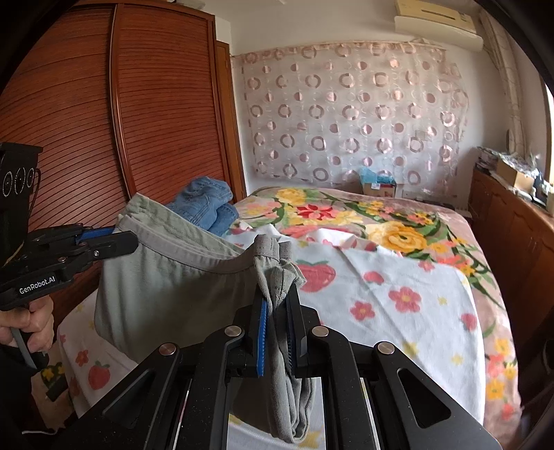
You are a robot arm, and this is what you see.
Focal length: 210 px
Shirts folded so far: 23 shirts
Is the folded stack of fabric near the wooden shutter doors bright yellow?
No, it's blue.
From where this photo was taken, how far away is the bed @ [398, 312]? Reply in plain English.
0.8 ft.
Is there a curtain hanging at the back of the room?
Yes, a curtain hangs on the back wall.
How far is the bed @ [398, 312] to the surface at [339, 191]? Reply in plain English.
approx 4.2 ft
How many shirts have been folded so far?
23 shirts
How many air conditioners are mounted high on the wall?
There is one air conditioner up on the wall.
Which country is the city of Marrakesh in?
Marrakesh is in Morocco.
